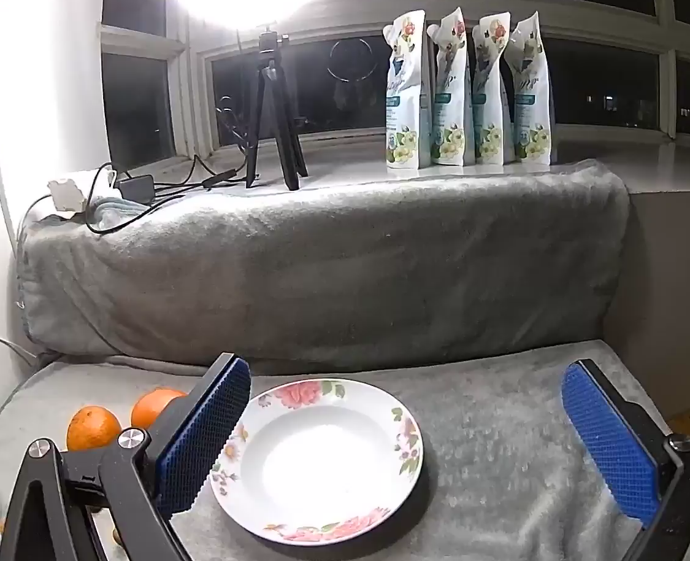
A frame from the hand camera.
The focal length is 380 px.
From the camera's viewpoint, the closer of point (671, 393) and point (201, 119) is point (671, 393).
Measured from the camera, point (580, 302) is 36.8 centimetres away.
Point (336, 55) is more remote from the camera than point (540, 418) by 68.8 centimetres.
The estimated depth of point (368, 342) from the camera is 41.6 centimetres.
